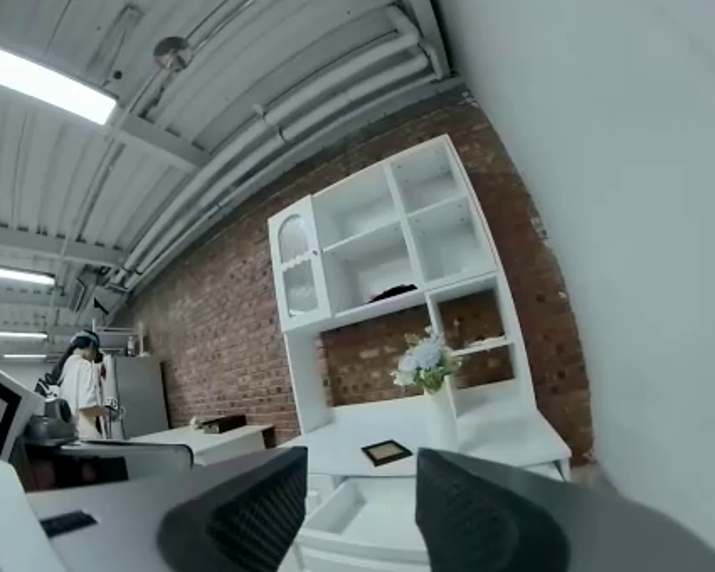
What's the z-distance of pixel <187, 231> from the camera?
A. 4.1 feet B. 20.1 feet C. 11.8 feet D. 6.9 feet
D.

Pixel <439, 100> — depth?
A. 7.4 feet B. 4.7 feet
B.

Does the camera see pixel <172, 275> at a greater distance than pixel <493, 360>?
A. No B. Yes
B.

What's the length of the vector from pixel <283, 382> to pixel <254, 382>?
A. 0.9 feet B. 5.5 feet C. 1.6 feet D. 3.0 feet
A.

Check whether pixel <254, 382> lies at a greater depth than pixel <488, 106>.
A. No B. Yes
B.

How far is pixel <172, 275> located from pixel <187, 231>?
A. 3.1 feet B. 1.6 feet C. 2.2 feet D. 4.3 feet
C.

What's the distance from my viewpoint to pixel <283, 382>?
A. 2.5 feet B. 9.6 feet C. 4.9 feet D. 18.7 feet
C.

